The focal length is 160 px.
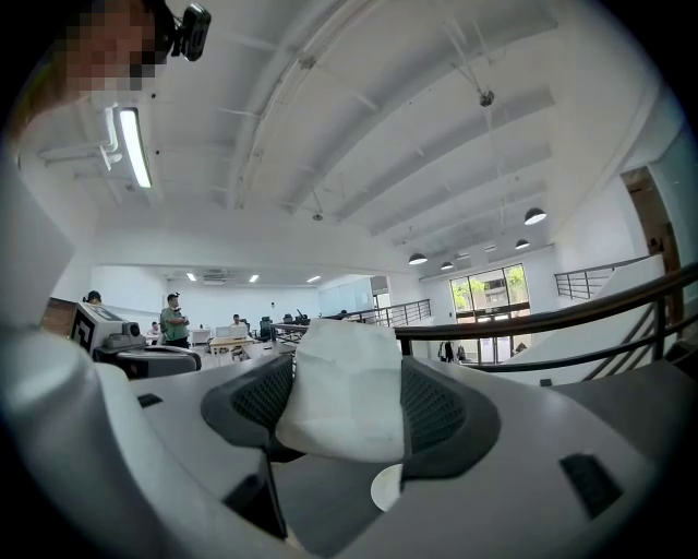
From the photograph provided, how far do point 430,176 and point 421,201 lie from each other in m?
1.060

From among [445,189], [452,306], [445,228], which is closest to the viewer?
[445,189]

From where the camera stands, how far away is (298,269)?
396.0 cm

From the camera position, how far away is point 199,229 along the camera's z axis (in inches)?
100.10

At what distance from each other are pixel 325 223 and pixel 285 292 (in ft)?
14.561

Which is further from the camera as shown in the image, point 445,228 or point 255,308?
point 255,308

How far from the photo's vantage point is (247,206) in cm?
324.5

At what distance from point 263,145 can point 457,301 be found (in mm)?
8783

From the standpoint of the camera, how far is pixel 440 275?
693.4 centimetres

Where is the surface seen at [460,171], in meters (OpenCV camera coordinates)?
(2.666, -2.554, 3.098)

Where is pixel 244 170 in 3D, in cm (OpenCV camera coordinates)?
(-168.6, -174.7, 213.2)

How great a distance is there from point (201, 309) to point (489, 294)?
12909mm

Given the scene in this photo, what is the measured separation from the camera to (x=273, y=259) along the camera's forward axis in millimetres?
3494

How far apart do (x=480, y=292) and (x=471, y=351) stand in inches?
129.56

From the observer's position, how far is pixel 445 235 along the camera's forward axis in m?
6.036

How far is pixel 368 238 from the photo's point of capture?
5662mm

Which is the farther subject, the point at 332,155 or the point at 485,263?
the point at 485,263

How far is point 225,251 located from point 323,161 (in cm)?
260.2

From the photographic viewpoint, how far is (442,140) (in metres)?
2.353

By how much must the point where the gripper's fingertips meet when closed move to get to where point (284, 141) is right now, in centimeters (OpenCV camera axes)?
(-103.9, -226.5, 200.0)

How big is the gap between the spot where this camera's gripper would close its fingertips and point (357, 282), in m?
6.494

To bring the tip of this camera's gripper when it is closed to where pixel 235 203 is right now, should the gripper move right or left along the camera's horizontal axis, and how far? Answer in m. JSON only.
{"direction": "left", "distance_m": 2.371}

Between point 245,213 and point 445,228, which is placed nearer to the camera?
point 245,213

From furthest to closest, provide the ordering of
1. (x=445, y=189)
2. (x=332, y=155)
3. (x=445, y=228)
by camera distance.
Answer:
(x=445, y=228) > (x=445, y=189) > (x=332, y=155)

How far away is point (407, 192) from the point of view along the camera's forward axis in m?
3.950

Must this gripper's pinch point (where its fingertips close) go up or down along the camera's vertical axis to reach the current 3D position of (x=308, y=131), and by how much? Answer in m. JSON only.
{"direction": "up", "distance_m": 2.342}

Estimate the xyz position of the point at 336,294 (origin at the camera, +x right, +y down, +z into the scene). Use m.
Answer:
(-0.535, 0.652, 6.927)
